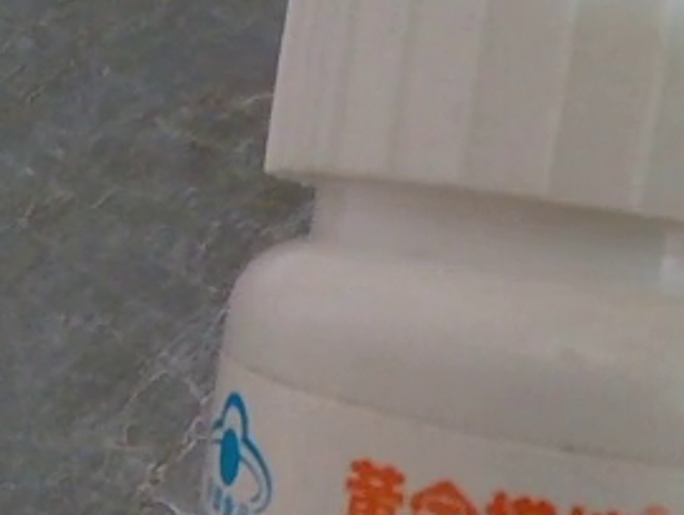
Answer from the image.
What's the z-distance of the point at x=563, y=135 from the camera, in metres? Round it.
0.05 metres

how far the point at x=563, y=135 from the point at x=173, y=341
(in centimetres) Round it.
26 centimetres

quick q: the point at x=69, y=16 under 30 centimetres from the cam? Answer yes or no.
no

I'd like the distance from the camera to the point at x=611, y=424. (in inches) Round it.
2 inches

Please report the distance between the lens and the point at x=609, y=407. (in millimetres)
48 millimetres

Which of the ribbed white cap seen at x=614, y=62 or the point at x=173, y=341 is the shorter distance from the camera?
the ribbed white cap seen at x=614, y=62

